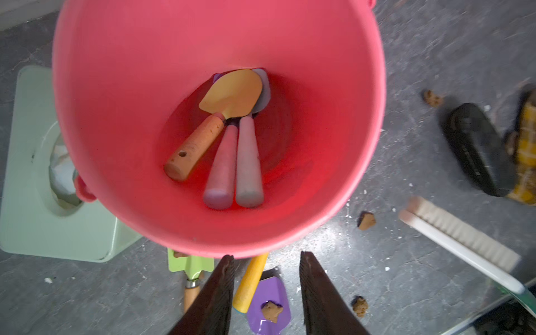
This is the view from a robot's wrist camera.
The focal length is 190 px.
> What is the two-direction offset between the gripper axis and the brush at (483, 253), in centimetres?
17.5 centimetres right, then 4.4 centimetres down.
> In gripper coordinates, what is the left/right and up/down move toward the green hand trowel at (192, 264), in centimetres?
11.3 centimetres left, then 17.3 centimetres down.
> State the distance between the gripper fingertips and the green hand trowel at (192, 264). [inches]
Around 9.5 inches.
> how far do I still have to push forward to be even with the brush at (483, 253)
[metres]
Around 0.041 metres.
